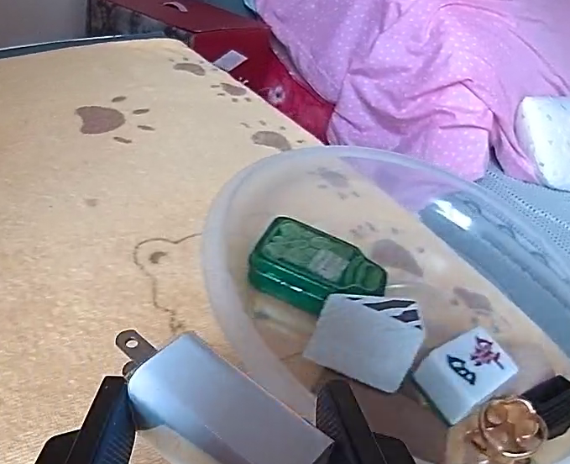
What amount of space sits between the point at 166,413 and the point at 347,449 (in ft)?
0.12

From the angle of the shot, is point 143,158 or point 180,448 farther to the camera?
point 143,158

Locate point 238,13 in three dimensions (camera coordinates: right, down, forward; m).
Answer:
(-0.128, -0.673, 1.490)

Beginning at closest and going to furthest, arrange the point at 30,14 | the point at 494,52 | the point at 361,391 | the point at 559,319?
the point at 361,391 < the point at 559,319 < the point at 494,52 < the point at 30,14

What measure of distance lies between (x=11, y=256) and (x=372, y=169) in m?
0.23

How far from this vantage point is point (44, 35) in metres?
1.41

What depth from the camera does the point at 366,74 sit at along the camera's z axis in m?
1.18

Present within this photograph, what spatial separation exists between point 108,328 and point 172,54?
346 mm

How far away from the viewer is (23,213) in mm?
252

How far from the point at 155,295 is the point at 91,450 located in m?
0.15

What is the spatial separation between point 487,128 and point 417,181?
33.79 inches

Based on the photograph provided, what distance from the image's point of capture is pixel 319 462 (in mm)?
102

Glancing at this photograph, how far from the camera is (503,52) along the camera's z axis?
112.7 centimetres

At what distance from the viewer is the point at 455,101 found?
1070 millimetres

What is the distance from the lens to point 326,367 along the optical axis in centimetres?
21.0

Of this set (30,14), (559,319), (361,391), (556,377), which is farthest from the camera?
(30,14)

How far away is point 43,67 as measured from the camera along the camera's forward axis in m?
0.40

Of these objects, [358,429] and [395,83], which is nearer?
[358,429]

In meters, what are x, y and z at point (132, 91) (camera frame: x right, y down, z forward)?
(-0.120, -0.114, 0.393)

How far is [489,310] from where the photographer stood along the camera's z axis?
0.944 ft

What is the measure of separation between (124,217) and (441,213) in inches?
8.03

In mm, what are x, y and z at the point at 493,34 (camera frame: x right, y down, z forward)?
(510, -473, 1116)

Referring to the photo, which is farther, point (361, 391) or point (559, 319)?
point (559, 319)
